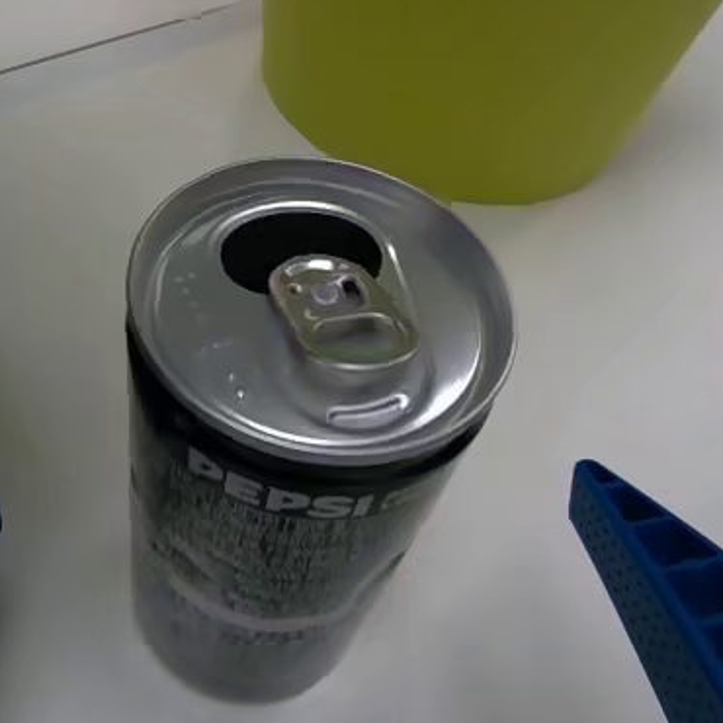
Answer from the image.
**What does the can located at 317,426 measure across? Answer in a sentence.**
Measured across, the can located at 317,426 comes to 49 mm.

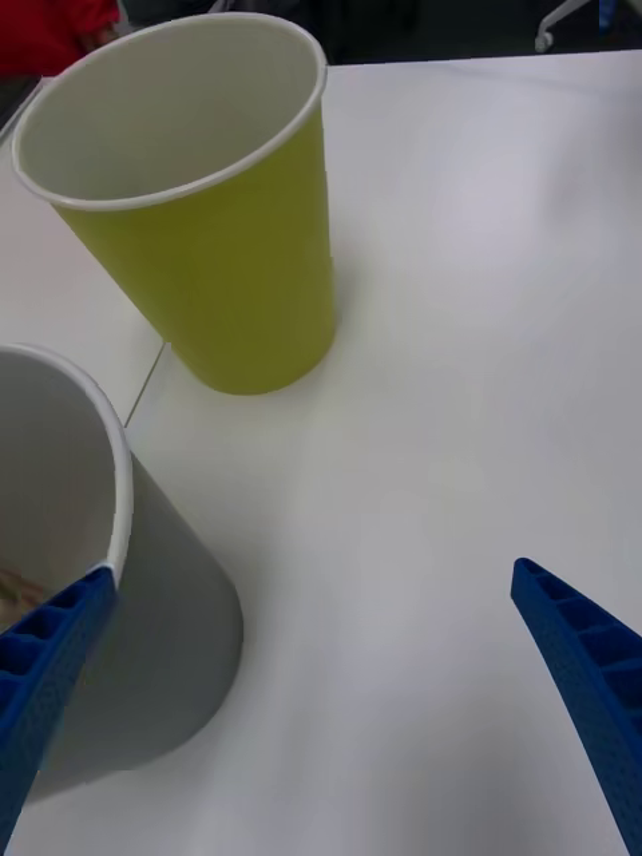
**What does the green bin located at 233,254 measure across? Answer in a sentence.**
Measured across, the green bin located at 233,254 comes to 175 mm.

